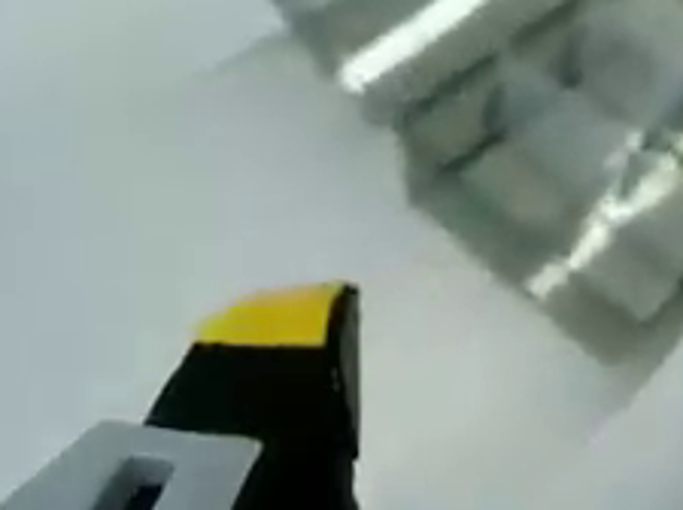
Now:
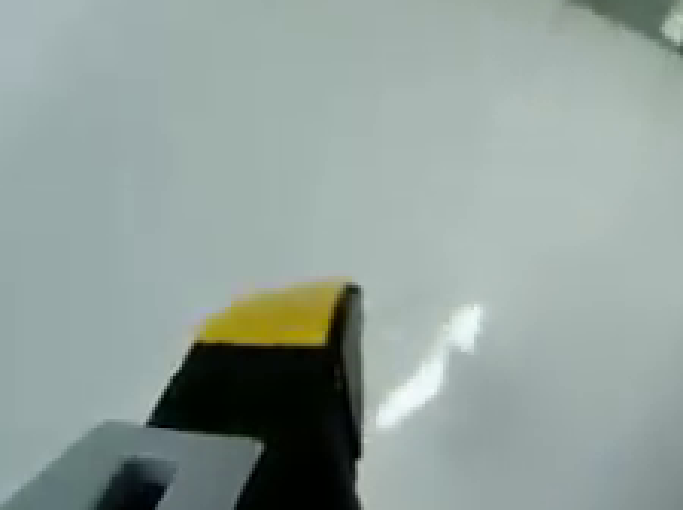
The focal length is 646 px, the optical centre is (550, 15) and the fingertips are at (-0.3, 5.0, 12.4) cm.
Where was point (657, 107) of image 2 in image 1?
[466, 327]
